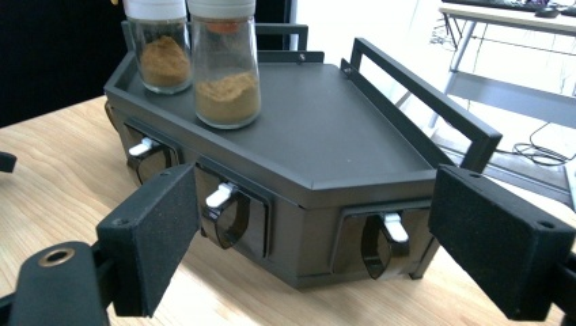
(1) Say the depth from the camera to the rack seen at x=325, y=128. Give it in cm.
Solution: The distance from the camera to the rack seen at x=325, y=128 is 26.9 centimeters.
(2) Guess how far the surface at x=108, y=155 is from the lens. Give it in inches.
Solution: In camera coordinates, the surface at x=108, y=155 has a depth of 15.5 inches.
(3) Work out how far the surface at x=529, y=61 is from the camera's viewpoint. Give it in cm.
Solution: The camera sees the surface at x=529, y=61 at a depth of 178.4 centimeters.
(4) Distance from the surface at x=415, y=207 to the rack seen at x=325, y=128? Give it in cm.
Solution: Straight-line distance, the rack seen at x=325, y=128 to the surface at x=415, y=207: 10.7 centimeters.
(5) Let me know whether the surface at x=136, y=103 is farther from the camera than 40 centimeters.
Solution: no
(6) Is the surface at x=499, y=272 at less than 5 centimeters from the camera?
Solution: no
